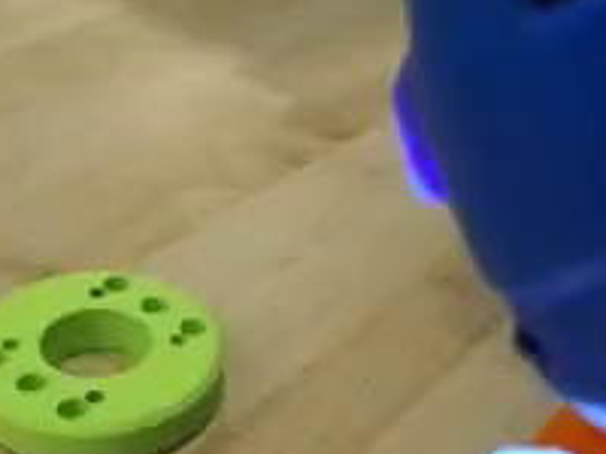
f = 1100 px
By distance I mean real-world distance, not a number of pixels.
[request] Determine the distance from the spot at (389, 419) to the spot at (265, 322).
[reply] It comes to 7.1 cm.
[request] What is the distance between the camera and the spot at (389, 419)?
[reply] Roughly 40.5 cm.
[request] Which of these two is further from the camera: the spot at (446, 407), the spot at (543, 55)?
[reply] The spot at (446, 407), by depth.
[request] Would you say the spot at (265, 322) is behind the spot at (565, 240), depth-wise, from the camera's view? Answer yes or no.
[reply] yes
[request] Estimate how far from the lens the spot at (219, 1) is.
[reply] The camera is 70.1 cm from the spot at (219, 1).
[request] Measure the straight-line distance from the spot at (565, 240) to the spot at (446, 407).
[reply] My estimate is 32.8 cm.
